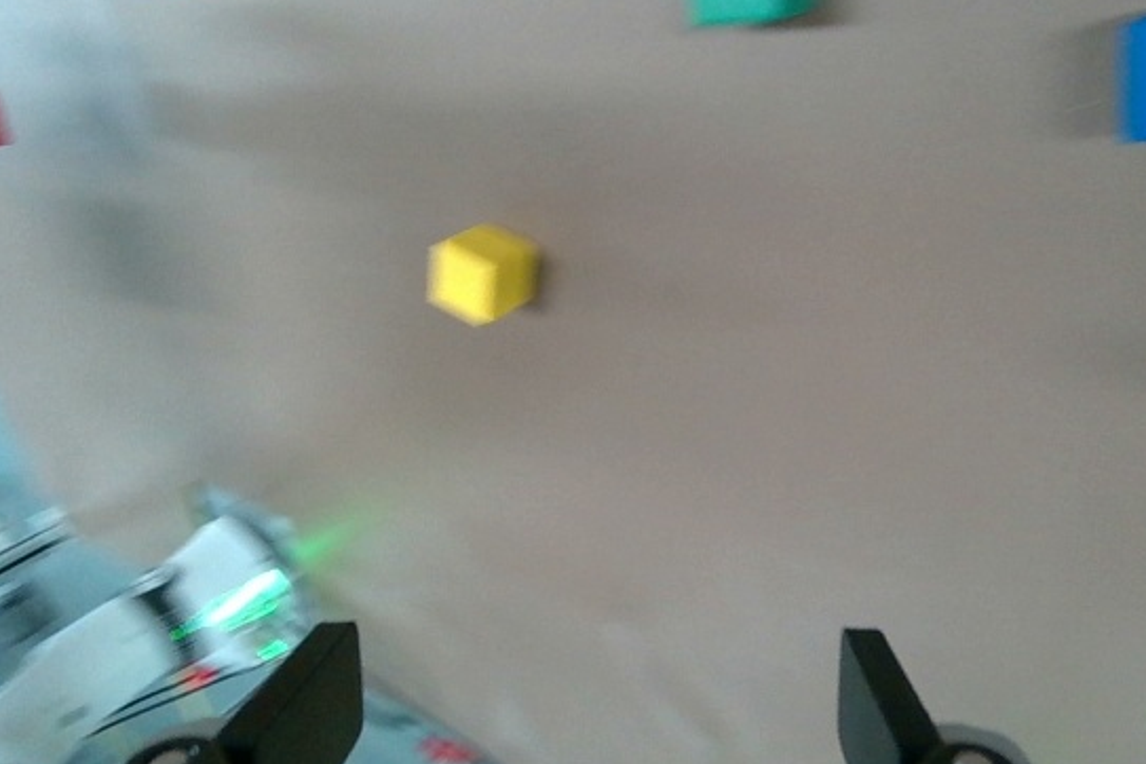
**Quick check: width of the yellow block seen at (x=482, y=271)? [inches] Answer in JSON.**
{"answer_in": 3.0}

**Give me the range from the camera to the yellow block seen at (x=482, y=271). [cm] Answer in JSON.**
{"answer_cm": 56.5}

